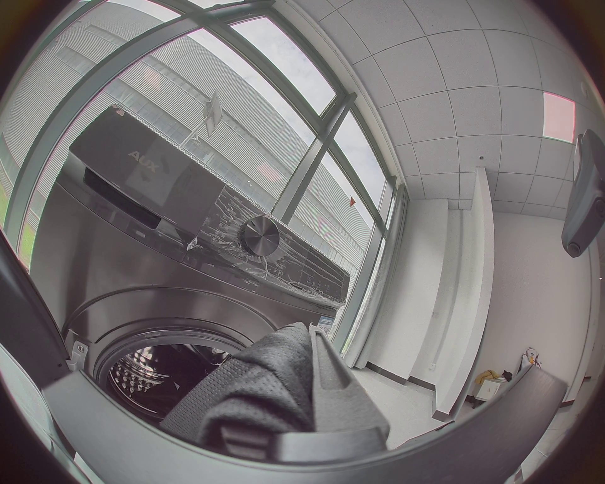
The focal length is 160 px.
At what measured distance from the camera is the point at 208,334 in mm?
205

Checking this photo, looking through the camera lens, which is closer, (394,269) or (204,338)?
(204,338)

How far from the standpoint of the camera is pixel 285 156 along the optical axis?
1.199 meters

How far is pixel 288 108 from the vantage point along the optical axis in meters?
1.128

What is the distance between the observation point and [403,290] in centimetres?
207.1

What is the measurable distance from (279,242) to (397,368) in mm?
2541

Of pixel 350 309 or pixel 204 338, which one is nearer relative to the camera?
pixel 204 338

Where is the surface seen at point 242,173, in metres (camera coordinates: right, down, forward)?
(-0.402, -0.452, 1.013)

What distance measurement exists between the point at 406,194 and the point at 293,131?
234.1cm

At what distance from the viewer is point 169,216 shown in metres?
0.155

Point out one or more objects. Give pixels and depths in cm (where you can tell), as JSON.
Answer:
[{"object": "tiled ceiling", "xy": [466, 81]}, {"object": "round knob", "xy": [261, 237], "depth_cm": 23.0}, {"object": "washing machine", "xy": [158, 271], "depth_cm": 15.7}, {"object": "perforated steel drum", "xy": [148, 378]}, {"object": "dark control panel", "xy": [188, 196], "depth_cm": 17.1}]

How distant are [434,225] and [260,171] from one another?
266.4 centimetres

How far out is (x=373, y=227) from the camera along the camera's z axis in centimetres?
222.7

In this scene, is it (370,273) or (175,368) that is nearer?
(175,368)

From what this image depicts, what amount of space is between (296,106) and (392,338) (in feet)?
9.397

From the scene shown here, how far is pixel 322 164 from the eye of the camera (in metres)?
1.398

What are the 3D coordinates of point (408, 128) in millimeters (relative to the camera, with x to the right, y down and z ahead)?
(1335, -1420, 1580)

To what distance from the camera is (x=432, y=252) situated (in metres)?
2.045
